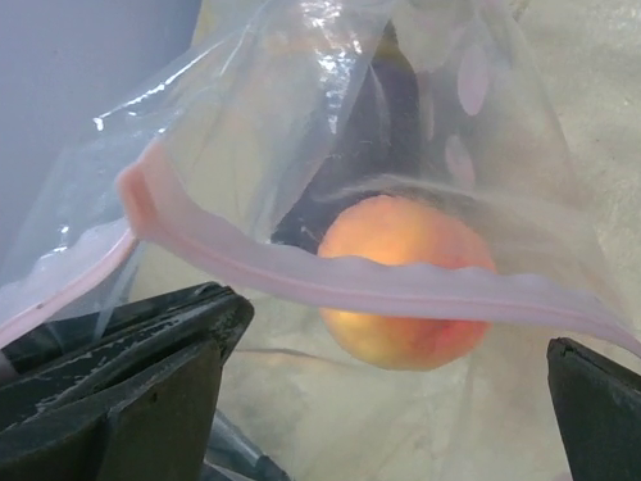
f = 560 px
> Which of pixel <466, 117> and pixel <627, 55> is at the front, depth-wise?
pixel <627, 55>
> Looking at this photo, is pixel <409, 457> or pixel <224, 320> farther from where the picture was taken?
pixel <409, 457>
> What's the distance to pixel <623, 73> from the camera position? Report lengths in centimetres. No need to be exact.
approximately 27 cm
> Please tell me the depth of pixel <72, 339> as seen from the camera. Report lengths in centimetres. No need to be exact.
approximately 14 cm
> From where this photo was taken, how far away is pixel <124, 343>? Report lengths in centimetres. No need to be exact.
approximately 14 cm
